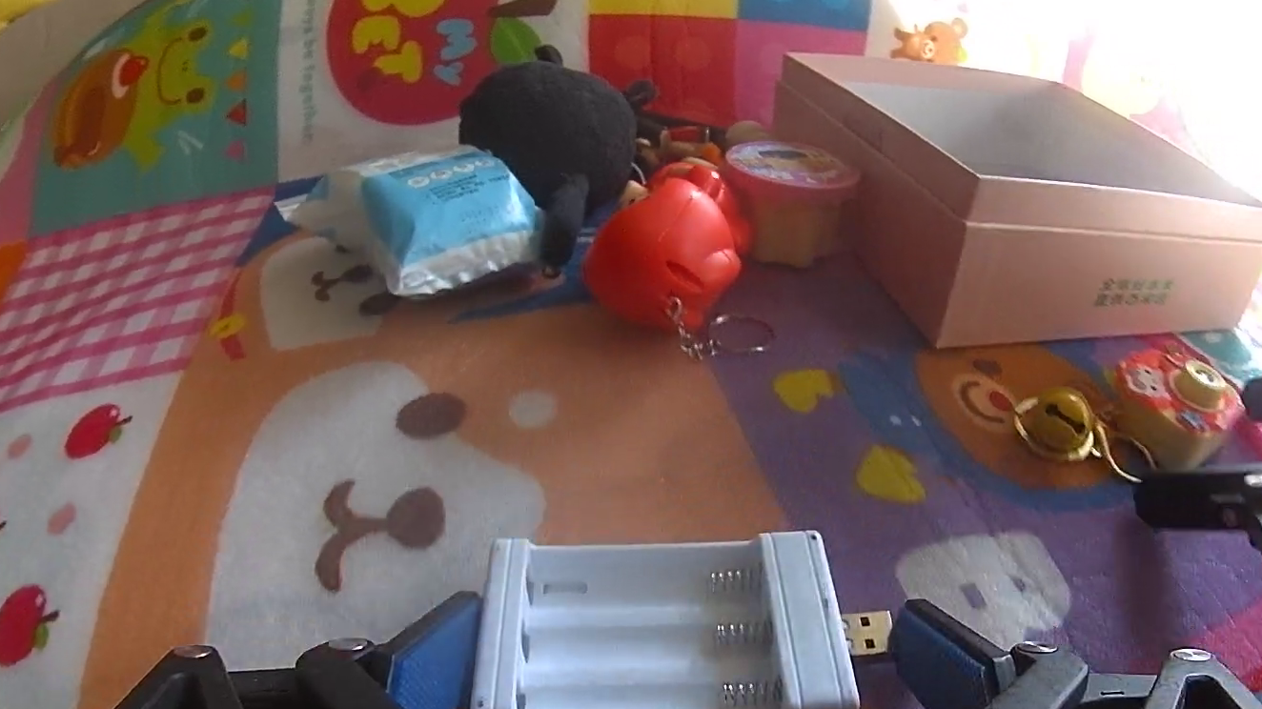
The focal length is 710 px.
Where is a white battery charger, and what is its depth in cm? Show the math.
Position in the image: (663, 648)
Opposite edges: (475, 652), (846, 641)
Apparent span = √((846 - 475)² + (652 - 641)²) = 371 px
Actual span ≈ 7.0 cm
Depth = focal length × actual span / apparent span = 710 × 7.0 / 371 = 13.4 cm
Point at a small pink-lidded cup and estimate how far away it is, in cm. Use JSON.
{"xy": [787, 191], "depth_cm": 25.8}
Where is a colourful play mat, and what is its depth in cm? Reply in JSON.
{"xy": [210, 473], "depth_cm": 19.0}
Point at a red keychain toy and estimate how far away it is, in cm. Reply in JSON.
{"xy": [669, 263], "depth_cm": 21.7}
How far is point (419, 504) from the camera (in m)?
0.187
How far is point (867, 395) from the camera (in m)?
0.230
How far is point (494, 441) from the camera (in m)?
0.208
